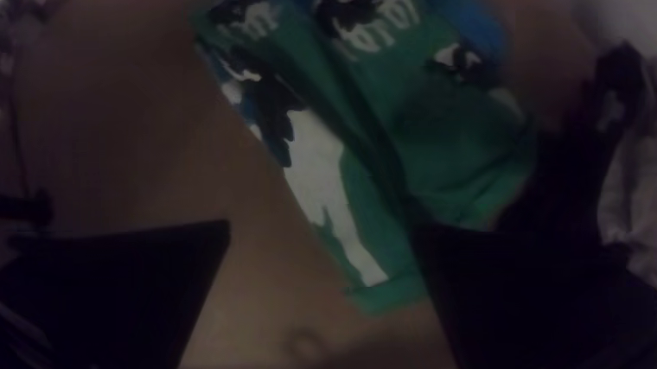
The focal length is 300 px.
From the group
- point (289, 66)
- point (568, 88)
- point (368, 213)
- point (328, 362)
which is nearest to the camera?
point (368, 213)

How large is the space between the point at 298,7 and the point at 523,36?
27.1cm

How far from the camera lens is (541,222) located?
7.83 inches

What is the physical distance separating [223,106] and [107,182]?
0.15 meters

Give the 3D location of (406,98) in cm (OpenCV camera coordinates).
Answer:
(5.8, -6.2, 20.6)

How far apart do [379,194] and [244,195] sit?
0.410 feet

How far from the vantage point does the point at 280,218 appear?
24.4cm

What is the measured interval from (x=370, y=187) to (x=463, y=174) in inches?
2.69

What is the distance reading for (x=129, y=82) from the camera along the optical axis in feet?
0.84

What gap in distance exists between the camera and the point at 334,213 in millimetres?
181

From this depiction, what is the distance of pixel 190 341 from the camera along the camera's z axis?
22.9cm

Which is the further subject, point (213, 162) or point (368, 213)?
point (213, 162)

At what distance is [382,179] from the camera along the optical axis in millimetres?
179

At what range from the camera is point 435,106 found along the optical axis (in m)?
0.20

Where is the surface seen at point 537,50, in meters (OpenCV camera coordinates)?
(0.259, -0.155, 0.270)

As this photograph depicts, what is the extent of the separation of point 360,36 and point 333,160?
0.12 m

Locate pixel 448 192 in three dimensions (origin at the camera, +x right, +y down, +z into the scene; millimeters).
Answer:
(79, 6, 187)

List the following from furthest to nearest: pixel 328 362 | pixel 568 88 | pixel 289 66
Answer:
pixel 568 88 → pixel 328 362 → pixel 289 66

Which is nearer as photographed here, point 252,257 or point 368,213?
point 368,213

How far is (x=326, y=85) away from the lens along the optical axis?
198mm

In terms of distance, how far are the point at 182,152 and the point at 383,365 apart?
26.5 centimetres

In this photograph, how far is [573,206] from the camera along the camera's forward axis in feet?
0.55
